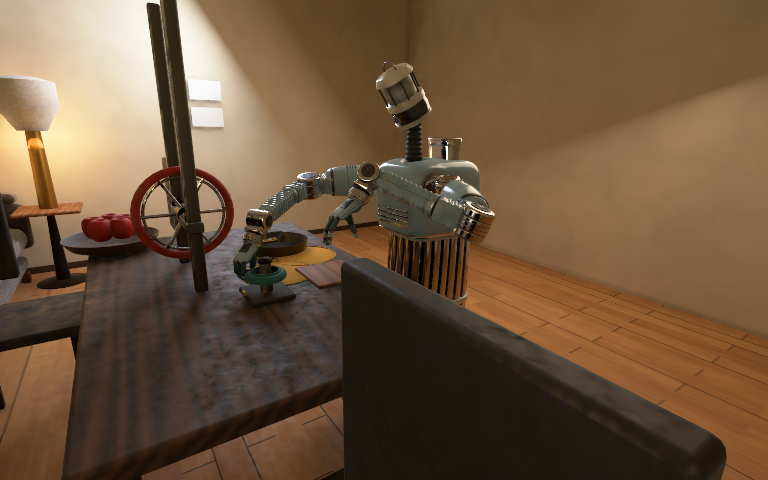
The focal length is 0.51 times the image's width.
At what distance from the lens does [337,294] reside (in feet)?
4.300

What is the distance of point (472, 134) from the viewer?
173.12 inches

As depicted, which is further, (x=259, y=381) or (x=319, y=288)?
(x=319, y=288)

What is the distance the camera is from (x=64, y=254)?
3288 millimetres

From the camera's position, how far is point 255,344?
39.47 inches

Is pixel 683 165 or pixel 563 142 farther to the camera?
pixel 563 142

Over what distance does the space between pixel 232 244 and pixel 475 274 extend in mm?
2372

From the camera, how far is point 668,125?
2.856 m

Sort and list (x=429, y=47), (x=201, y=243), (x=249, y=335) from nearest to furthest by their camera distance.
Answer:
(x=249, y=335)
(x=201, y=243)
(x=429, y=47)

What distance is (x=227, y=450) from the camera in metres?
1.622

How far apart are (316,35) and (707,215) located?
13.005 feet

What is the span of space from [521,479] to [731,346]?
2971 mm

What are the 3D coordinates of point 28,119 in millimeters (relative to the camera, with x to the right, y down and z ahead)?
(-2570, -871, 2892)

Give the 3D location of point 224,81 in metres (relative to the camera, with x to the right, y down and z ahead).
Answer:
(-1.587, -1.577, 3.981)

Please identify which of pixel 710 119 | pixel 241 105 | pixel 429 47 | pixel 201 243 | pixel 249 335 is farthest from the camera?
pixel 429 47

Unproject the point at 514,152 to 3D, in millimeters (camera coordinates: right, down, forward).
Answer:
(1296, -869, 3974)

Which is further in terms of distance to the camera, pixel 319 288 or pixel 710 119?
pixel 710 119

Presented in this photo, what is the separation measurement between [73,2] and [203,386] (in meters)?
3.907

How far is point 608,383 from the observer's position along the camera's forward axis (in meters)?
0.307

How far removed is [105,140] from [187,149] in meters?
3.095

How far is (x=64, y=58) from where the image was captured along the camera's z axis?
3283 mm

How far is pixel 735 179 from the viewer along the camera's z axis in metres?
2.590

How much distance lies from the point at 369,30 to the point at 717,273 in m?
4.145
